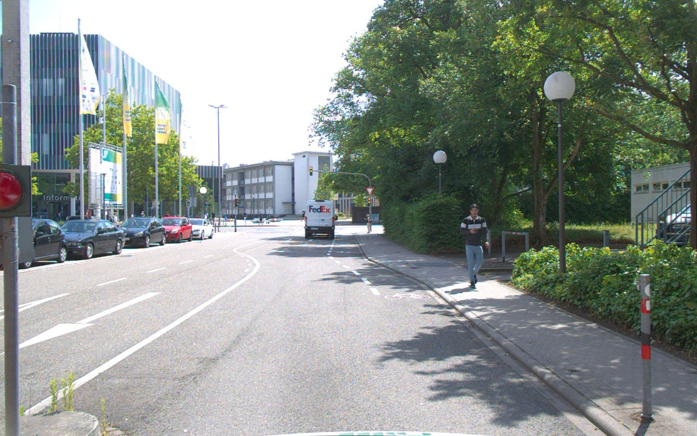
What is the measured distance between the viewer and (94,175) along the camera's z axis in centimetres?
3345

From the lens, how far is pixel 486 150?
24032 millimetres

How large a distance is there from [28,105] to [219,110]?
52.8 metres

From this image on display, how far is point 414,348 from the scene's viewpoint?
6.91 meters

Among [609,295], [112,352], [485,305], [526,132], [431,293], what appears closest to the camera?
[112,352]

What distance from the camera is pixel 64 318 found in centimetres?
873

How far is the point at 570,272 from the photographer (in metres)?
10.8

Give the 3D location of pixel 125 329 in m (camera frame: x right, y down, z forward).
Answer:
(-3.13, 1.50, 8.04)

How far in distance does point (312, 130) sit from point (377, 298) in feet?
115

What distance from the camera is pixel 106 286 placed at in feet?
42.3

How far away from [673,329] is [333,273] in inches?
398

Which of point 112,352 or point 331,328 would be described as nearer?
point 112,352

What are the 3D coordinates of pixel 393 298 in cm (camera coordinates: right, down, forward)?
(75, 151, 1108)

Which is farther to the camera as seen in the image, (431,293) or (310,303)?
(431,293)

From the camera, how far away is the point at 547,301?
10113mm

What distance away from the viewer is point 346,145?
41702mm

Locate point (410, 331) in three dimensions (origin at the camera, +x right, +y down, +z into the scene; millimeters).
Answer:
(758, 1501, 7879)

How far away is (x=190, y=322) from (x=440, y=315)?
12.4ft

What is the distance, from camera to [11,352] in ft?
11.2

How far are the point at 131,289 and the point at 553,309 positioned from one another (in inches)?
333

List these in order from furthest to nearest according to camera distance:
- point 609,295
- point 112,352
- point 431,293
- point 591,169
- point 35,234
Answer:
1. point 591,169
2. point 431,293
3. point 609,295
4. point 112,352
5. point 35,234

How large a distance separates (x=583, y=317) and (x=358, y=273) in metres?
8.24

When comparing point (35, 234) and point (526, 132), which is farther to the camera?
point (526, 132)
